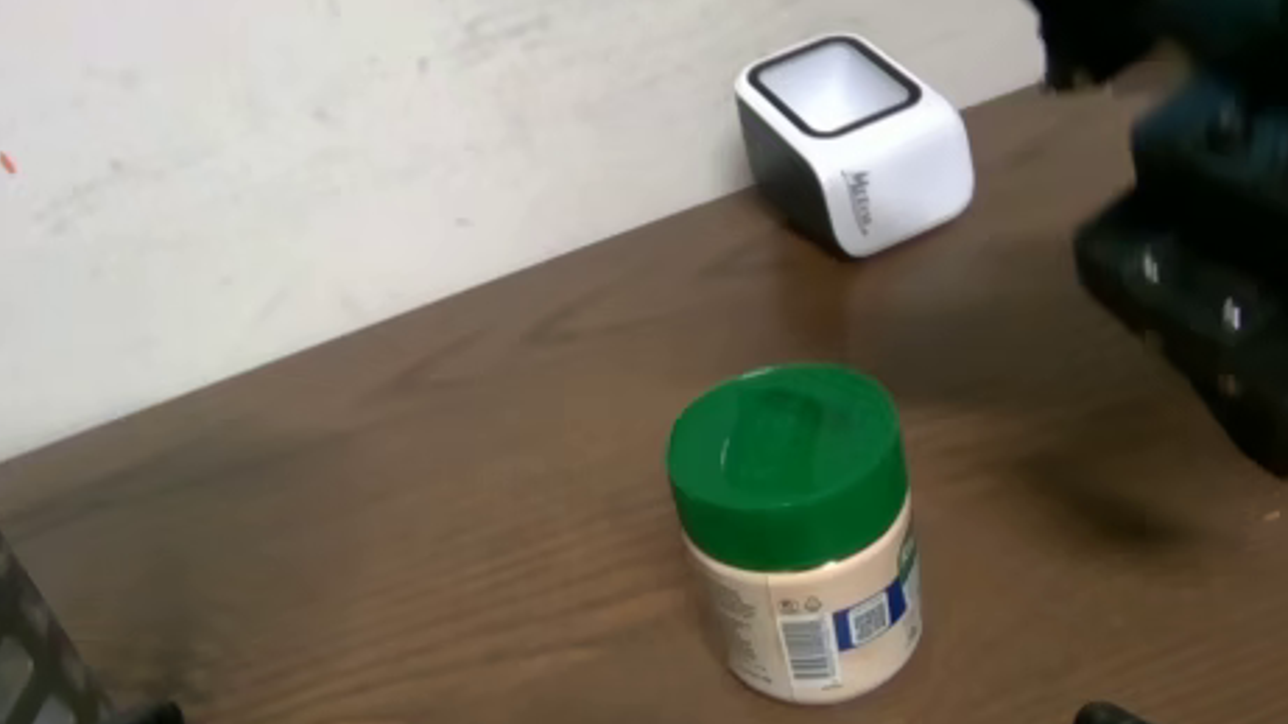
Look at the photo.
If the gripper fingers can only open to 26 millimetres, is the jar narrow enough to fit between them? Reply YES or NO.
NO
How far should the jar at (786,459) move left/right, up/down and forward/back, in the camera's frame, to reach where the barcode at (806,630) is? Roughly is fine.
7 millimetres right, 48 millimetres down, 9 millimetres forward
